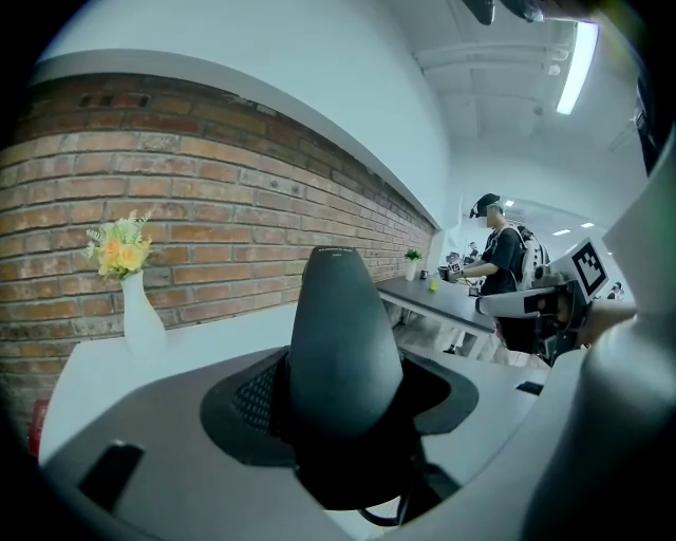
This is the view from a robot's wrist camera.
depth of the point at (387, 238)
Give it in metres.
Approximately 1.108 metres.
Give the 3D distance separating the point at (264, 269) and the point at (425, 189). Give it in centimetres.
My estimate is 133.6 centimetres.
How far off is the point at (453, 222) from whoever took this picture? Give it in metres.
Roughly 2.084 metres.
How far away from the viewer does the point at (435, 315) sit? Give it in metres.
Estimated at 0.781 metres.
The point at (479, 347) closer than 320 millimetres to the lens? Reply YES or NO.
NO
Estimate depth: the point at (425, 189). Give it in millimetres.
I'd say 1148 millimetres.
